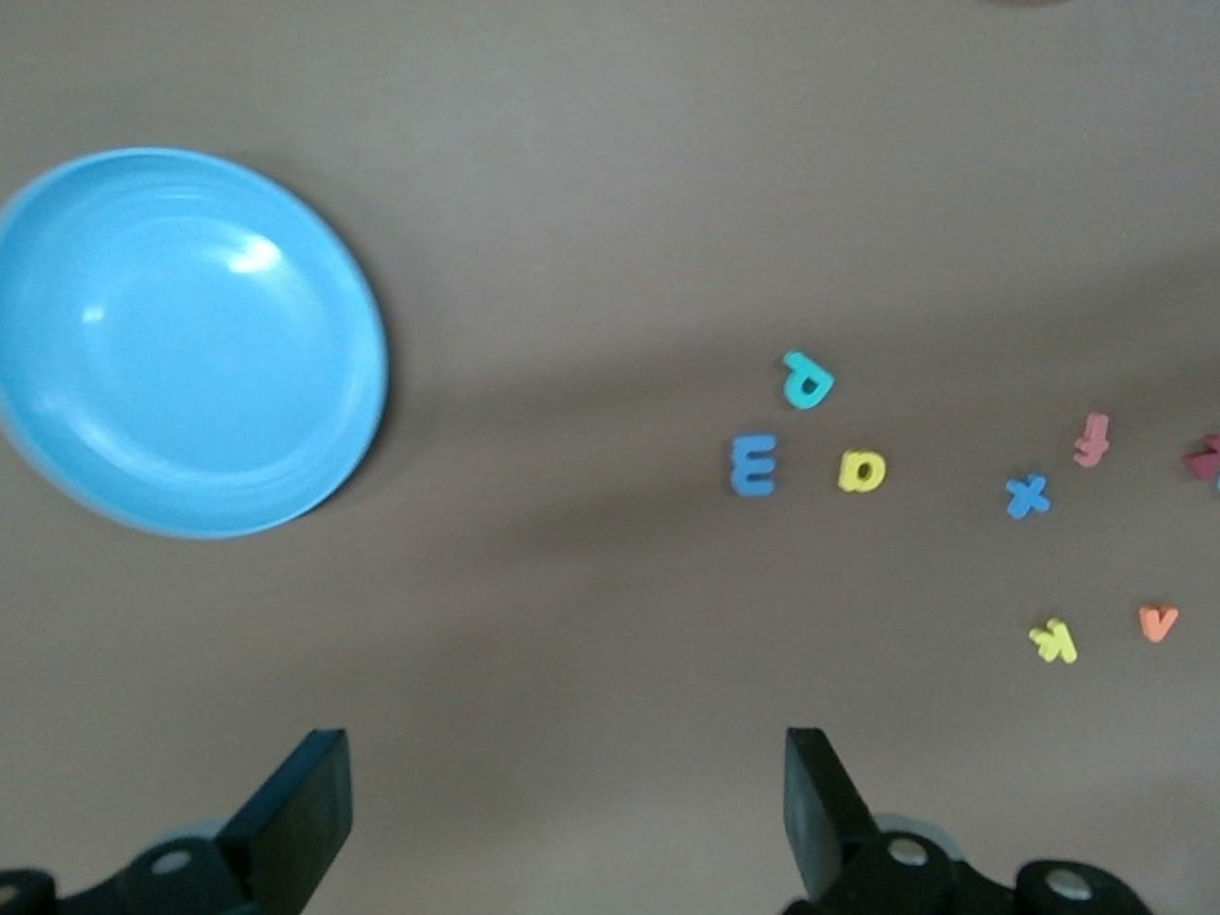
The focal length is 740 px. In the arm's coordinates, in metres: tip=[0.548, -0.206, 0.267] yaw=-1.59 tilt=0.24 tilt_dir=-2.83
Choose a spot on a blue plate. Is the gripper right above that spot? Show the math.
Blue plate: at (193, 338)
Spot straight below the gripper: (558, 427)
Offset right in the image: about -0.191 m
Offset up in the image: about 0.058 m
Image right, in the arm's axes = (cos(yaw), sin(yaw)) = (cos(-1.59), sin(-1.59)) = (-0.019, -1.000)
Image up, in the arm's axes = (-sin(yaw), cos(yaw)) = (1.000, -0.019)
Move = offset right * image right + offset up * image up = -0.191 * (-0.019, -1.000) + 0.058 * (1.000, -0.019) = (0.062, 0.190) m
Goal = tip + move = (0.548, -0.206) + (0.062, 0.190) = (0.610, -0.016) m
Distance to move = sqrt(0.062^2 + 0.190^2) = 0.200 m
Lined up (within 0.02 m)? 0.200 >= 0.02, so no
